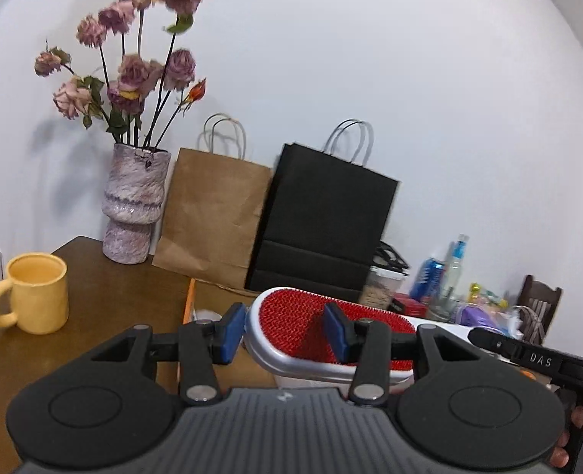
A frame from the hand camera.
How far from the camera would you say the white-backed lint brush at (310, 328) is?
14.6 cm
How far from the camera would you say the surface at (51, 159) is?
51.5 cm
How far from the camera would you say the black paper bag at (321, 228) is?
58.0 cm
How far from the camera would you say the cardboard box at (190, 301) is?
35.6 cm
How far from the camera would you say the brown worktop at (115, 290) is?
42.5 cm
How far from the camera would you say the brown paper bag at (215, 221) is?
57.4 cm
